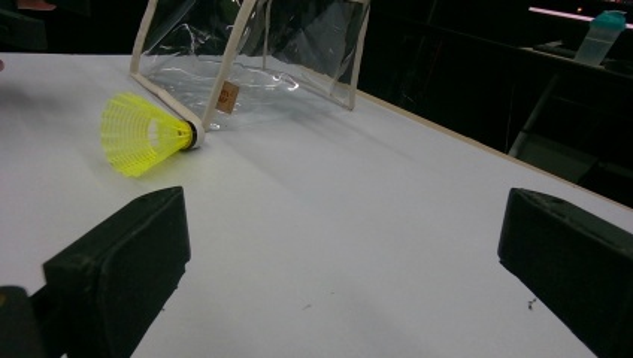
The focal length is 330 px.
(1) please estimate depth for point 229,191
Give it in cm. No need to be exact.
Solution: roughly 27 cm
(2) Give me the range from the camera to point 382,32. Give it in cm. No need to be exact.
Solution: roughly 162 cm
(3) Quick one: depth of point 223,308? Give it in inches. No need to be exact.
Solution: roughly 7 in
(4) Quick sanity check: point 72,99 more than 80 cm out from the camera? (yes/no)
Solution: no
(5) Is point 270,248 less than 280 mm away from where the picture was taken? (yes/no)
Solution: yes
